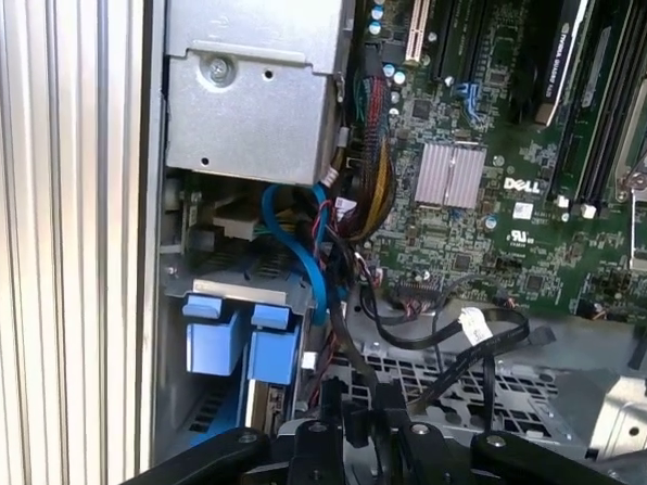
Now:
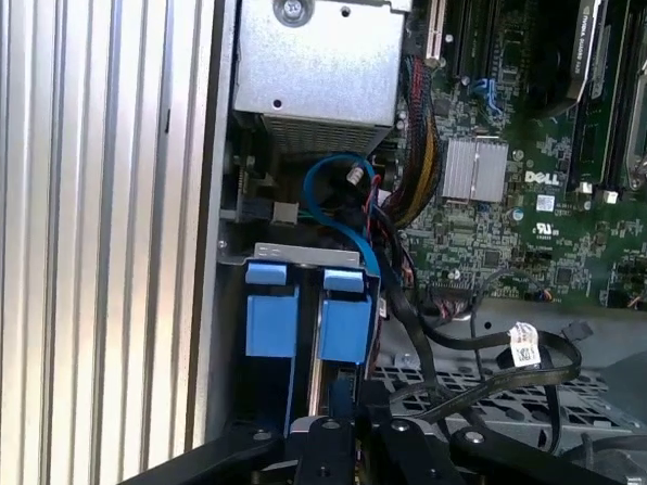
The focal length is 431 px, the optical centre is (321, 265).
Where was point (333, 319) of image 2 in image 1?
[262, 348]
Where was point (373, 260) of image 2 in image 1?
[320, 281]
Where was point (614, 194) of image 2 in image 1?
[593, 209]
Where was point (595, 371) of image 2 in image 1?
[556, 371]
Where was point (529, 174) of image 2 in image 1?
[508, 180]
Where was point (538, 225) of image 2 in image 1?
[513, 232]
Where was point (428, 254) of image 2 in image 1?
[399, 255]
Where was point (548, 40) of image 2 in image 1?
[532, 49]
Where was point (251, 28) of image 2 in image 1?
[179, 89]
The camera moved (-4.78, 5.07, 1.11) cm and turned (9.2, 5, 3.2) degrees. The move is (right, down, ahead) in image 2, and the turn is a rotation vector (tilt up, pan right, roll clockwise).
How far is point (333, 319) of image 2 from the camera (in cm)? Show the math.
In image 1: (262, 348)
Lens distortion: small
Without the rotation = (262, 348) rotated by (-9.2, -5, -3.2) degrees = (226, 429)
Parallax in y = 429 - 319 = 110 px
Pixels from centre = 429 - 265 = 164 px
Depth = (focal length · move down - pixels from centre · move ahead) / parallax = (431 · 5.07 - 164 · 1.11) / 110 = (2185.17 - 182.04) / 110 = 2003.13 / 110 = 18.2 cm
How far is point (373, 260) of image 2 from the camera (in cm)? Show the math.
In image 1: (320, 281)
Lens distortion: small
Without the rotation = (320, 281) rotated by (-9.2, -5, -3.2) degrees = (285, 353)
Parallax in y = 353 - 260 = 93 px
Pixels from centre = 353 - 265 = 88 px
Depth = (focal length · move down - pixels from centre · move ahead) / parallax = (431 · 5.07 - 88 · 1.11) / 93 = (2185.17 - 97.68) / 93 = 2087.49 / 93 = 22.4 cm
